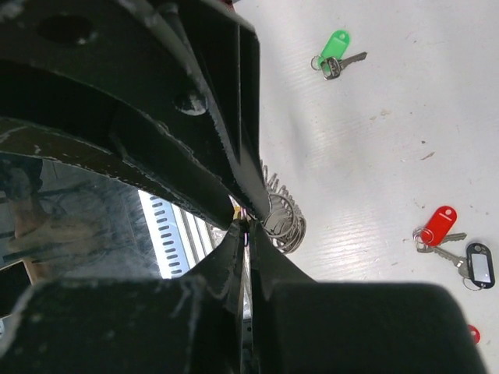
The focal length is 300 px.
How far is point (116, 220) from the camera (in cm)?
44.8
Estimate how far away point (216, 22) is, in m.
0.08
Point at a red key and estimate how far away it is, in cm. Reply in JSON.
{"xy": [439, 225], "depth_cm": 33.3}
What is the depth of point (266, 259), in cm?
9.3
